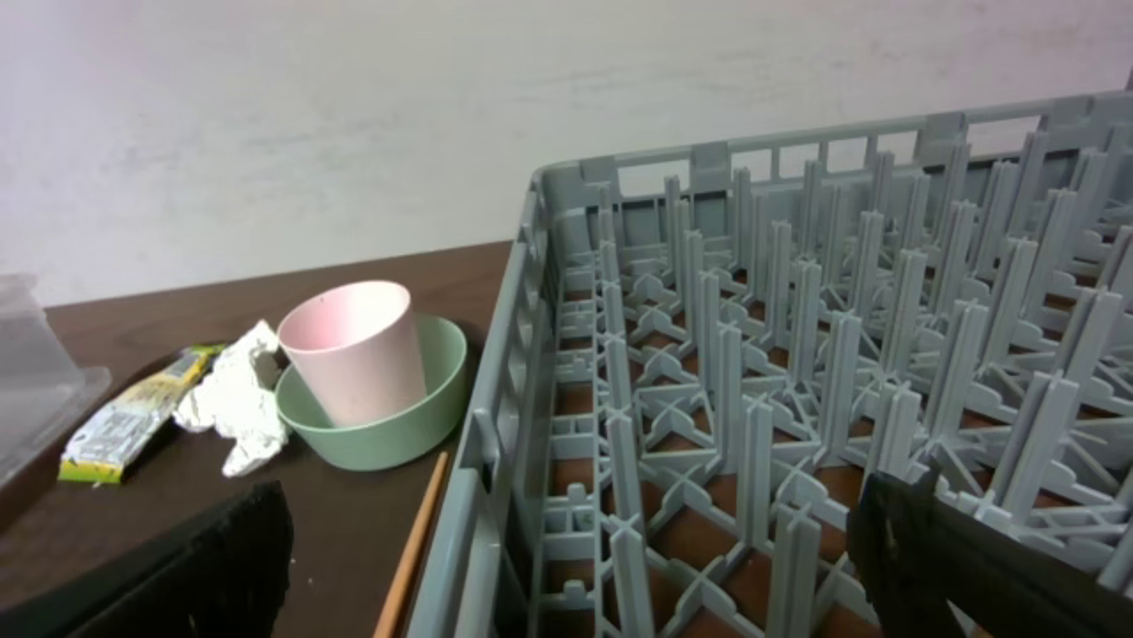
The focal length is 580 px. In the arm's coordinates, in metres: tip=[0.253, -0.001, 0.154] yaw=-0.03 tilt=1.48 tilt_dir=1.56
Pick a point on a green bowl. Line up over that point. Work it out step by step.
Green bowl: at (383, 443)
Where the gripper would land: below the picture
Offset right in the picture ≈ -0.122 m
Offset up in the picture ≈ 0.175 m
Picture right, in the arm's axes = (cos(yaw), sin(yaw)) = (cos(-0.03), sin(-0.03)) = (1.000, -0.030)
Picture up, in the arm's axes = (-sin(yaw), cos(yaw)) = (0.030, 1.000)
Move = offset right * picture right + offset up * picture up = -0.122 * (1.000, -0.030) + 0.175 * (0.030, 1.000) = (-0.117, 0.179) m
Goal = tip + move = (0.253, -0.001) + (-0.117, 0.179) = (0.136, 0.178) m
Distance to move = sqrt((-0.117)^2 + 0.179^2) = 0.214 m
Lined up already (within 0.02 m)? 0.214 >= 0.02, so no
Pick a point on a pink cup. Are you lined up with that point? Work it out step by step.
Pink cup: at (372, 353)
Where the gripper would land: below the picture
Offset right in the picture ≈ -0.115 m
Offset up in the picture ≈ 0.190 m
Picture right, in the arm's axes = (cos(yaw), sin(yaw)) = (cos(-0.03), sin(-0.03)) = (1.000, -0.030)
Picture up, in the arm's axes = (-sin(yaw), cos(yaw)) = (0.030, 1.000)
Move = offset right * picture right + offset up * picture up = -0.115 * (1.000, -0.030) + 0.190 * (0.030, 1.000) = (-0.109, 0.193) m
Goal = tip + move = (0.253, -0.001) + (-0.109, 0.193) = (0.144, 0.192) m
Distance to move = sqrt((-0.109)^2 + 0.193^2) = 0.222 m
Lined up (within 0.02 m)? 0.222 >= 0.02, so no
